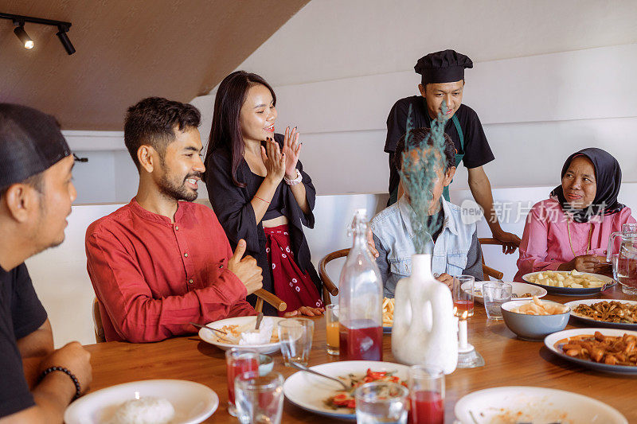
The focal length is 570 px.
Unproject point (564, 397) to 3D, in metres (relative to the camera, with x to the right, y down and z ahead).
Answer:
(0.46, 0.35, 1.08)

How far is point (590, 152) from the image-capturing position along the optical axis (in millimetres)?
2846

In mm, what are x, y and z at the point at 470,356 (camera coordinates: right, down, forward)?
(348, 333, 1319)

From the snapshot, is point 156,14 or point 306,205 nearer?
point 306,205

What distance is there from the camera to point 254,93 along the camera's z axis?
2602 millimetres

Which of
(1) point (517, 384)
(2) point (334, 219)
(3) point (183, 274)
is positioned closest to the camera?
(1) point (517, 384)

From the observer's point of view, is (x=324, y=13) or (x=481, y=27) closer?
(x=481, y=27)

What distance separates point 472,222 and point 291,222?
85 cm

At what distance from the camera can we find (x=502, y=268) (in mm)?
3670

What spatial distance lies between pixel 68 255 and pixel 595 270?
2396 millimetres

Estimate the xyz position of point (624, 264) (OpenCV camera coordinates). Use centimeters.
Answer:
(103, 18, 193)

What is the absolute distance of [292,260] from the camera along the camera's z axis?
108 inches

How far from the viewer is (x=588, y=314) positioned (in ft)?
5.41

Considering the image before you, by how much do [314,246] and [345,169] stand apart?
7.04 feet

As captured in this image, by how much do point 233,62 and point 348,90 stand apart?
1.47 meters

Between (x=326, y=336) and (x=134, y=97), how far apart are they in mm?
4930

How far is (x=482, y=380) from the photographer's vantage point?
47.9 inches

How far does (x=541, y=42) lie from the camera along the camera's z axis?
4133mm

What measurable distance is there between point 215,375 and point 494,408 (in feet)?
1.95

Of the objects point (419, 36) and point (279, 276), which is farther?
point (419, 36)

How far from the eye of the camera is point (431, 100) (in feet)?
9.69

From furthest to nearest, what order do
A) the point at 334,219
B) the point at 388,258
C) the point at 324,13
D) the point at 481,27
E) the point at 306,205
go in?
the point at 324,13, the point at 481,27, the point at 334,219, the point at 306,205, the point at 388,258

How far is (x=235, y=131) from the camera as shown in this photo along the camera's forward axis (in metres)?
2.61
